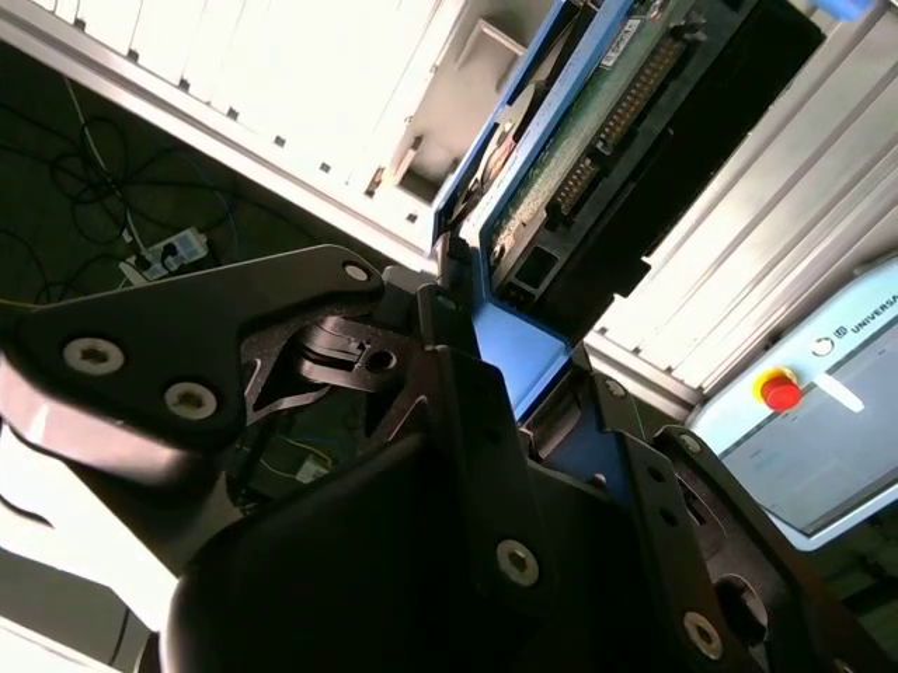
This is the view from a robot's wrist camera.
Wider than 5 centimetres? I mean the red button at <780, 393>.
No
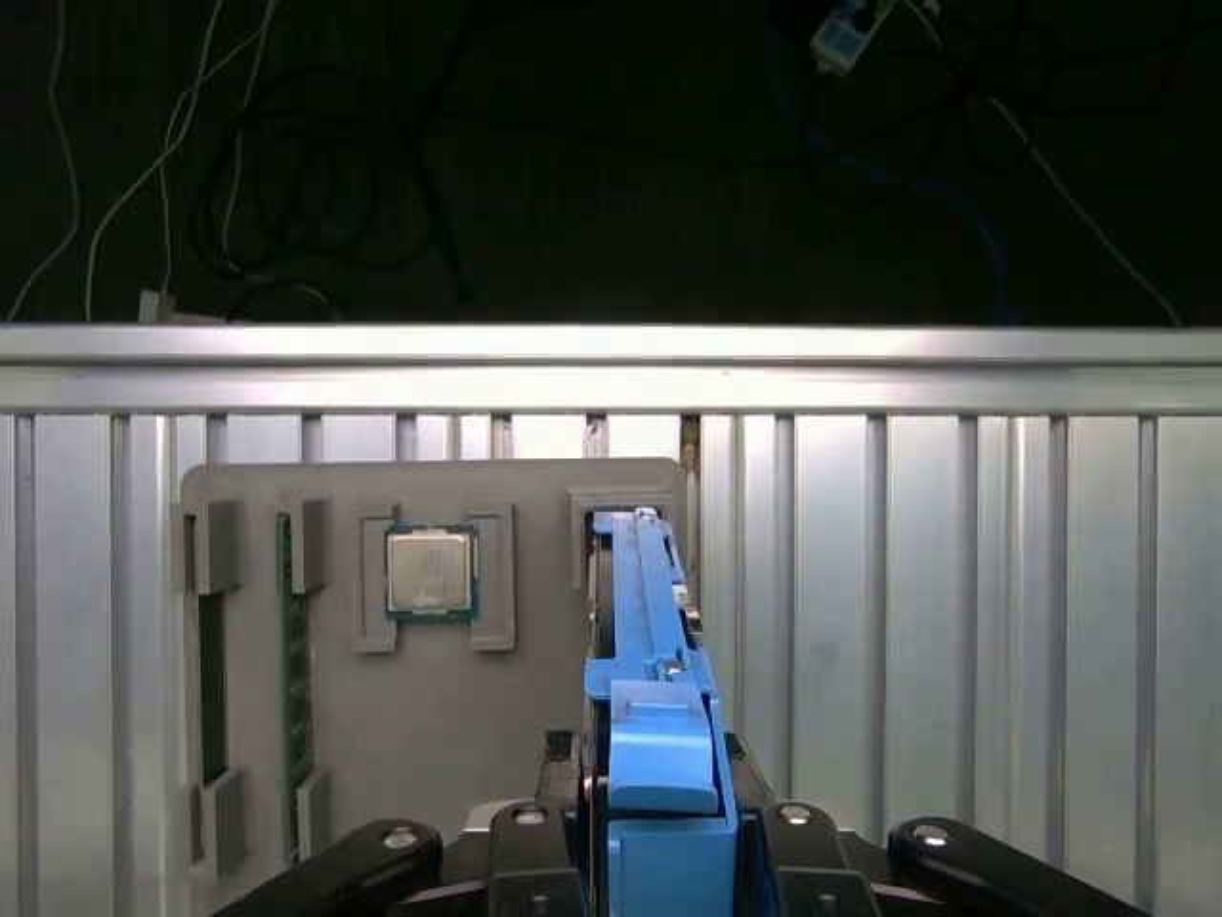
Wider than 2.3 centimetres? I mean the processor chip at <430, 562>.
Yes
